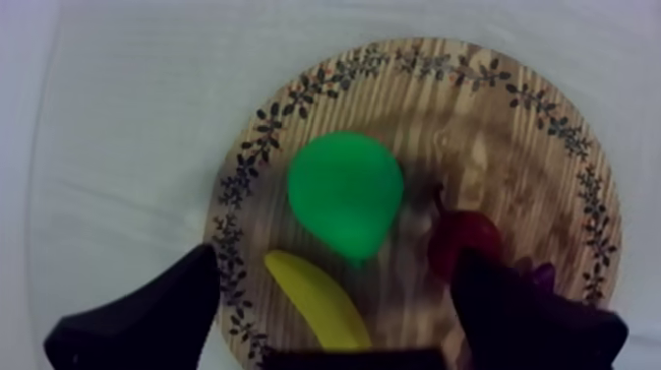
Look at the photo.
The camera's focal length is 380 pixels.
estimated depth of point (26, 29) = 0.292 metres
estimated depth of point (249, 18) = 0.276 metres
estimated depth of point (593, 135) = 0.237 metres
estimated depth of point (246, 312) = 0.281 metres
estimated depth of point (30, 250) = 0.318 metres
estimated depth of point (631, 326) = 0.247 metres
